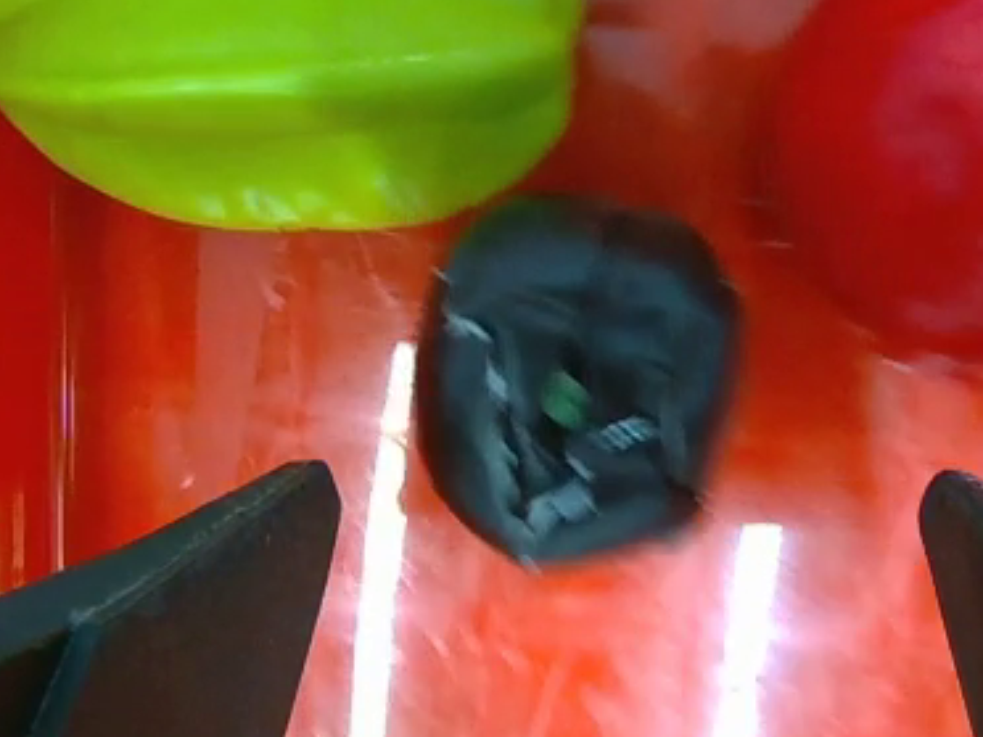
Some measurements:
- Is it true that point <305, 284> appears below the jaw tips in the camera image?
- No.
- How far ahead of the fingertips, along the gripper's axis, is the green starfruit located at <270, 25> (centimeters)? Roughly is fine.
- Still 5 cm.
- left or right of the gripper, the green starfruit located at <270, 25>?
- The answer is left.
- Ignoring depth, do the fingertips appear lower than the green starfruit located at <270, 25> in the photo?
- Yes.
